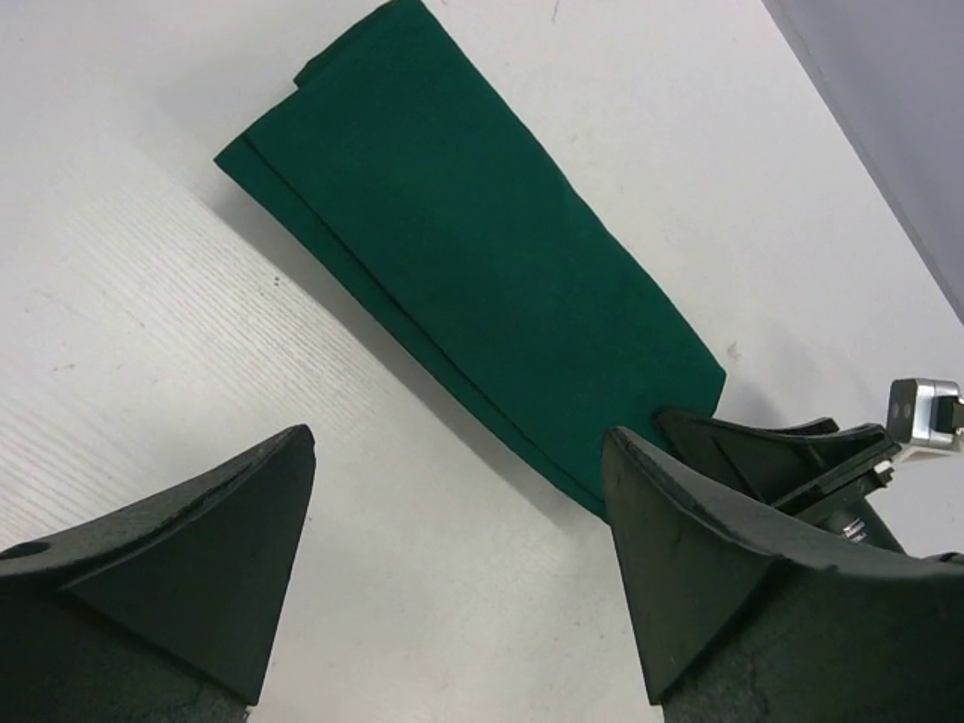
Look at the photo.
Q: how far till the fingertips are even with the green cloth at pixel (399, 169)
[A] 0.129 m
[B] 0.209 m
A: [B]
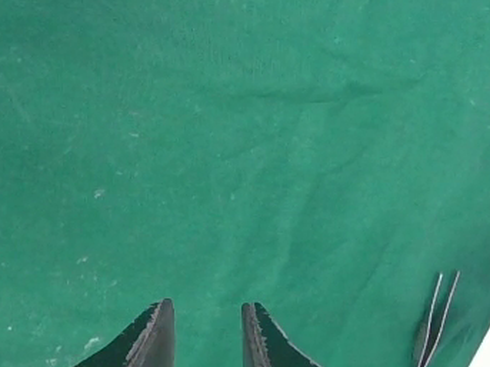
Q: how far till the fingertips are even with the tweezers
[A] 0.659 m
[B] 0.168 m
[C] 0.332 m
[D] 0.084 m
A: [B]
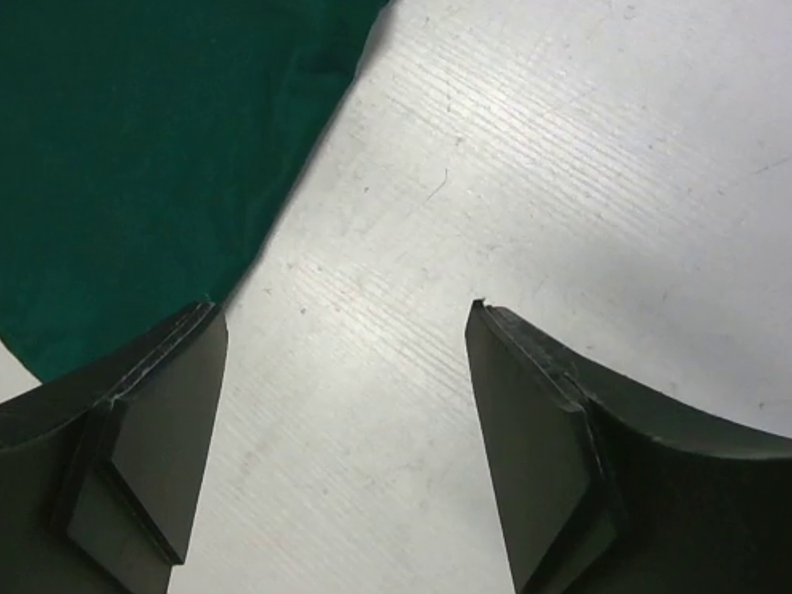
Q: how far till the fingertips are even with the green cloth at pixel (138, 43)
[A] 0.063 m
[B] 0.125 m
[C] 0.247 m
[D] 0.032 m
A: [C]
